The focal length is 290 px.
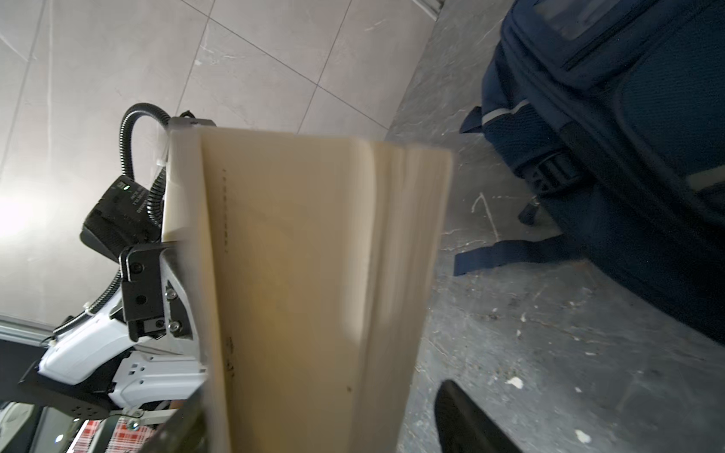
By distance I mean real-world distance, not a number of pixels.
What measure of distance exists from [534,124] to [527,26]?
0.344 feet

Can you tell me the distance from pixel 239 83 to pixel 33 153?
16.61 inches

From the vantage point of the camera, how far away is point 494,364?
28.3 centimetres

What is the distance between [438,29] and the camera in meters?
0.635

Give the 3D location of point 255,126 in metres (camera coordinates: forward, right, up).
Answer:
(0.639, -0.249, 0.214)

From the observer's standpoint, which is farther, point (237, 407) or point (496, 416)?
point (496, 416)

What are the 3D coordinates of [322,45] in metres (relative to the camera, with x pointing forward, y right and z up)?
(0.648, -0.095, 0.385)

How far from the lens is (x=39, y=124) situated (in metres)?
0.495

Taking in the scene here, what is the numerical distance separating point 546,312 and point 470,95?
32.0cm

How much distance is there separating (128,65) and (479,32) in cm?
65.3

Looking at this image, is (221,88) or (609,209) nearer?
(609,209)

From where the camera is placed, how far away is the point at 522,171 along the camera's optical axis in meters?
0.277

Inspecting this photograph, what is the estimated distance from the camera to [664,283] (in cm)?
17.4

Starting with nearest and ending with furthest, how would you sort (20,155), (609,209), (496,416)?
1. (609,209)
2. (496,416)
3. (20,155)

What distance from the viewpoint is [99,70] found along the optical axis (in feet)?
1.676

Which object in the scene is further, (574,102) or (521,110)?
(521,110)

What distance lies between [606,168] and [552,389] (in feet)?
0.516

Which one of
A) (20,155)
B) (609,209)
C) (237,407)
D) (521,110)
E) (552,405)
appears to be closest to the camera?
(237,407)

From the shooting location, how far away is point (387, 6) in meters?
0.676

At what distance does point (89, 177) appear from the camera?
1.783 feet

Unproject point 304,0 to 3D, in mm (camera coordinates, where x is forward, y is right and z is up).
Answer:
(613, -129, 458)

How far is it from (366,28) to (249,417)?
2.524 feet

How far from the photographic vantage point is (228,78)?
595 mm
